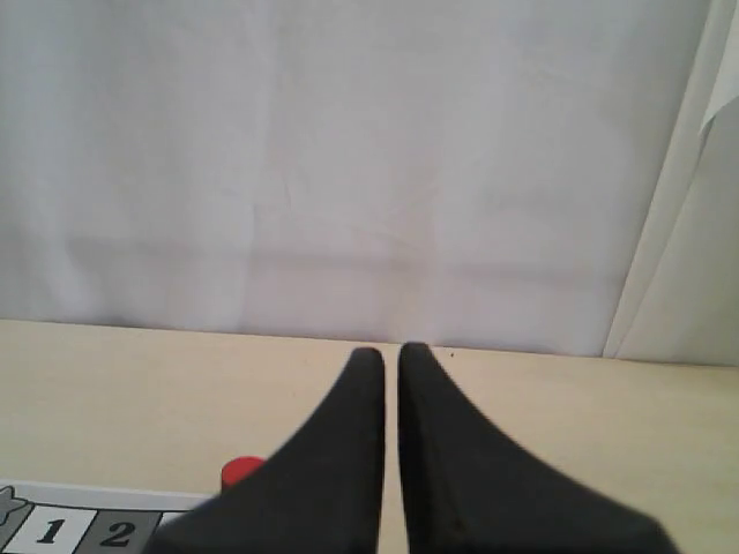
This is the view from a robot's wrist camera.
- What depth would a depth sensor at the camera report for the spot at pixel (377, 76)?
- 64.3 centimetres
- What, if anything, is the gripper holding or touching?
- The gripper doesn't appear to be holding or touching anything.
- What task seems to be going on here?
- The robot may be about to pick up or move the red piece by the numbered board, though the photo doesn't make this certain.
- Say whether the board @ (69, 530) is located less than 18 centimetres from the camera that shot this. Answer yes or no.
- no
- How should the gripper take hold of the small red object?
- Gently, by its sides
